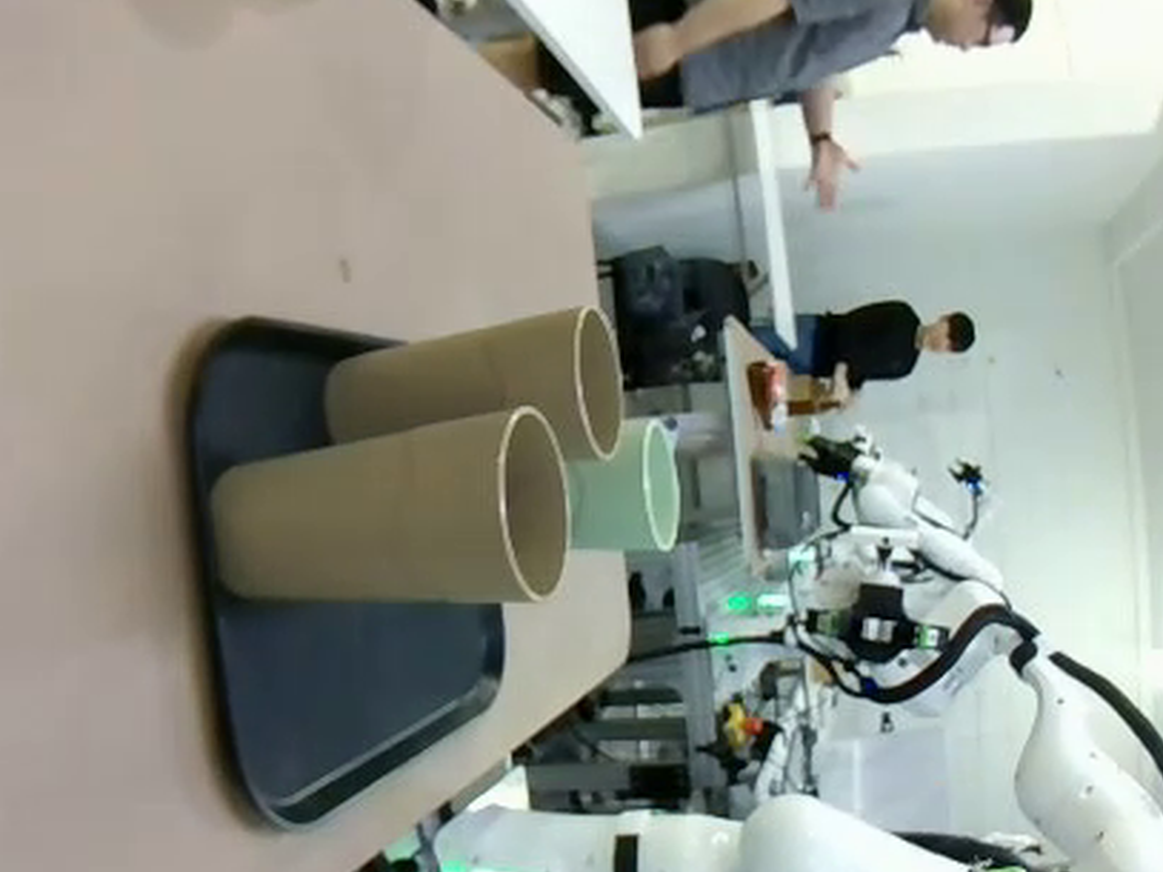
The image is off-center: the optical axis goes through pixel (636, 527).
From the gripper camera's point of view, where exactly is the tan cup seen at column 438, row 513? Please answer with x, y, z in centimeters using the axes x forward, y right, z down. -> 42.6, -8.1, -0.7
